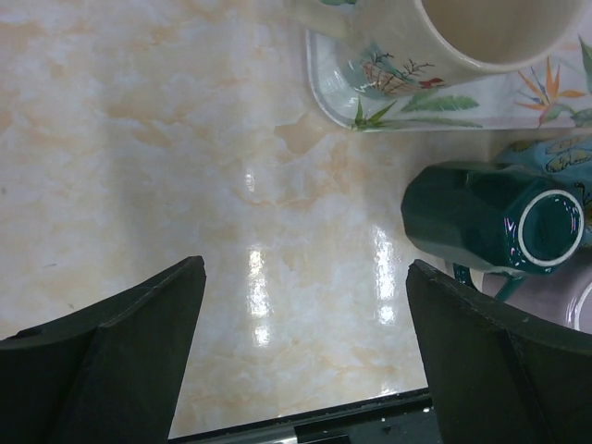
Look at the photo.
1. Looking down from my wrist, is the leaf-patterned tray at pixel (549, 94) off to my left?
No
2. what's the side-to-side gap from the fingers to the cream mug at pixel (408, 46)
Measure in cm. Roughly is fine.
5 centimetres to the right
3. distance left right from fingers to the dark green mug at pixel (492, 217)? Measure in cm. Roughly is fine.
12 centimetres to the right
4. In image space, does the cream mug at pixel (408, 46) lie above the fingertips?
Yes
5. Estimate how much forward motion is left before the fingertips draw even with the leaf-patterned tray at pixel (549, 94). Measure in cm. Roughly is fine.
Approx. 22 centimetres
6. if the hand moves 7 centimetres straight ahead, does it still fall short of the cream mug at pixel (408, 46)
Yes
